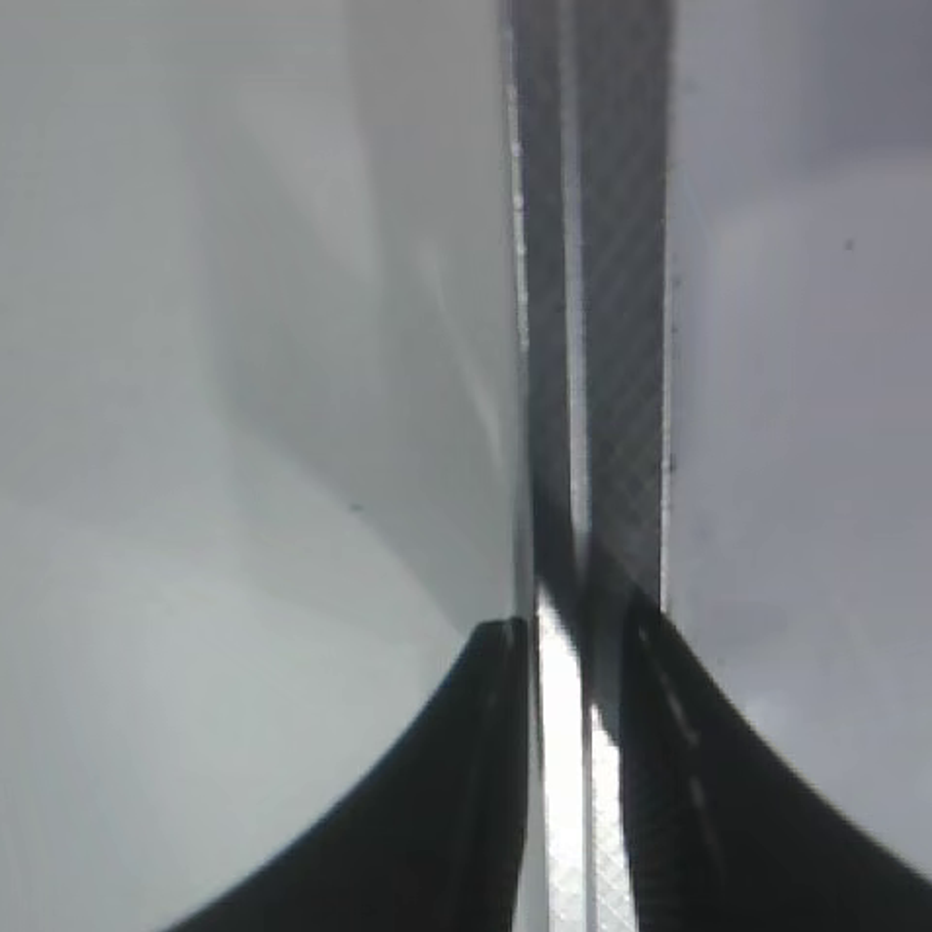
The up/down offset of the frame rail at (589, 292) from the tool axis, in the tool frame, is 5.2 cm up.
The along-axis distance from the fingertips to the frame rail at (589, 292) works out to 1 centimetre.
